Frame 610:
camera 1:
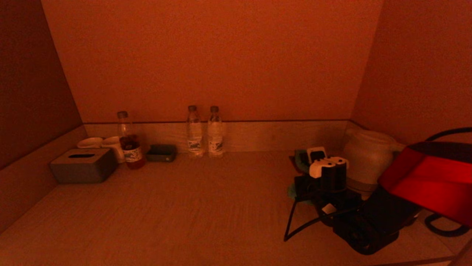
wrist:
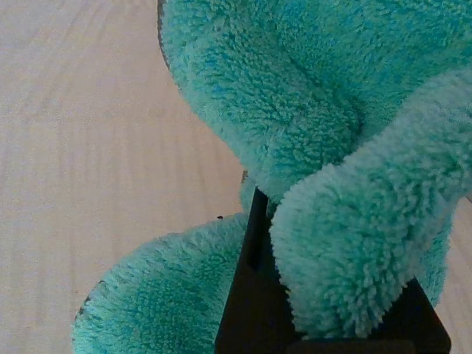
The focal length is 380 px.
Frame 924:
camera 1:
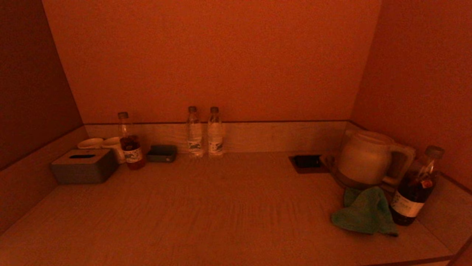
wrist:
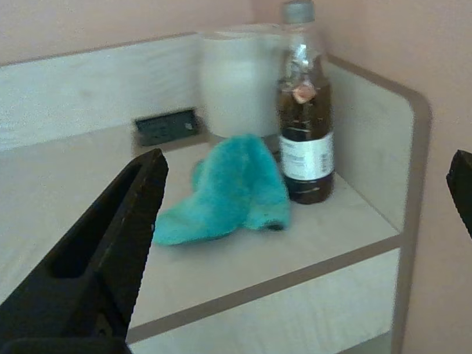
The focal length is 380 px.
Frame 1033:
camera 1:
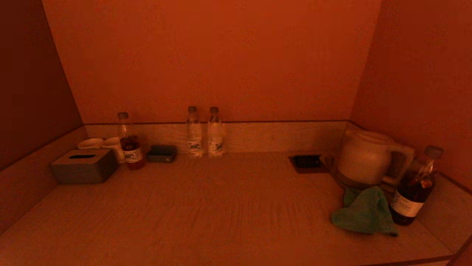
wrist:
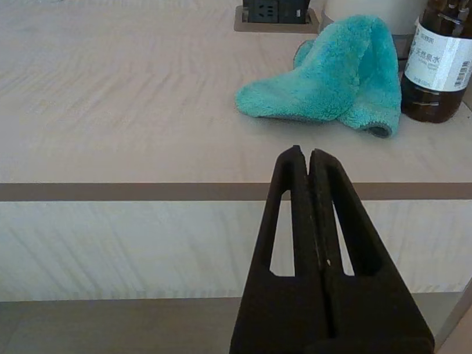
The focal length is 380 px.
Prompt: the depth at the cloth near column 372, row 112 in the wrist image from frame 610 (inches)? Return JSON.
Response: {"estimate_in": 3.9}

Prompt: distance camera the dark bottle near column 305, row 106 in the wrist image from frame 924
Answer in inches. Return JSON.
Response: {"estimate_in": 15.4}

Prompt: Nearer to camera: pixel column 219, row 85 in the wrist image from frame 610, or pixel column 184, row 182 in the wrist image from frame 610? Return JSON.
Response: {"estimate": "pixel column 219, row 85 in the wrist image from frame 610"}

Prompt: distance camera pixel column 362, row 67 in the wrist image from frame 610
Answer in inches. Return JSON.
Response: {"estimate_in": 3.8}

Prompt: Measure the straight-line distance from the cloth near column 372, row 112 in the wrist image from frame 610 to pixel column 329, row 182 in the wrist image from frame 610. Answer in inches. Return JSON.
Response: {"estimate_in": 1.5}

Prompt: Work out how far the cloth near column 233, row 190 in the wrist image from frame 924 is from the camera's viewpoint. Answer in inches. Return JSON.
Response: {"estimate_in": 17.0}

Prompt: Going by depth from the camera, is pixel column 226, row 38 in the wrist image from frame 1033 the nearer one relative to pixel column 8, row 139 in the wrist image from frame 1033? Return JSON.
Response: {"estimate": false}

